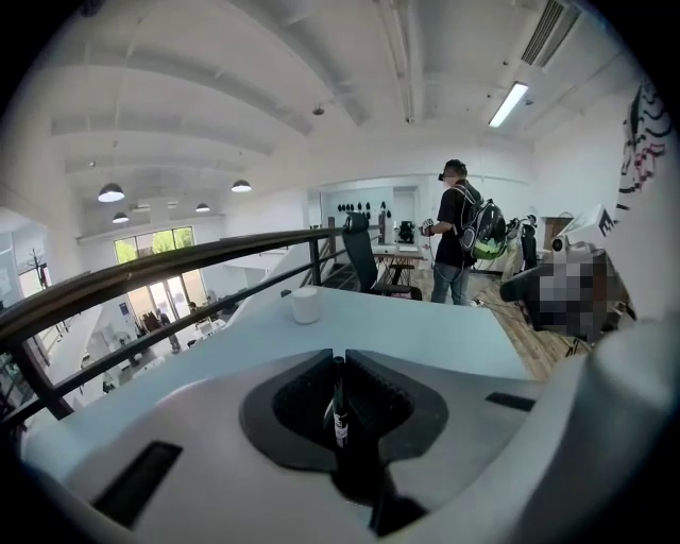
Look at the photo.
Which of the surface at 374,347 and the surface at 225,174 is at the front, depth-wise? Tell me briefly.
Looks like the surface at 374,347.
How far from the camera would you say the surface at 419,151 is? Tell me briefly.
3.13 meters or so.
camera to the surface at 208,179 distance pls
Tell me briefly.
Roughly 4.42 meters from the viewpoint.
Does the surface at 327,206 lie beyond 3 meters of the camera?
Yes
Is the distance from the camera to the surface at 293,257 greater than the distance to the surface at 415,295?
Yes
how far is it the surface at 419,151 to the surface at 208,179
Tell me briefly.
Roughly 6.83 meters.
